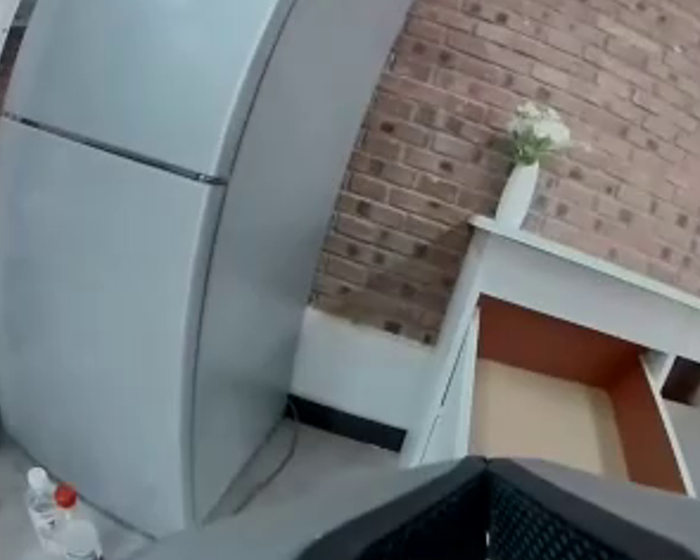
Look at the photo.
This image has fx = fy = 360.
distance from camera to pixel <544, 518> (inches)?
2.4 inches.
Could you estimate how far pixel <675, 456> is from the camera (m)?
0.295 metres.
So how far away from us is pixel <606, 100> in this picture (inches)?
30.2 inches.
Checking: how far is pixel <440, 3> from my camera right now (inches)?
33.7 inches.
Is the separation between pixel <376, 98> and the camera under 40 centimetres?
No.
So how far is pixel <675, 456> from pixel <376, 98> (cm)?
104.3 centimetres.
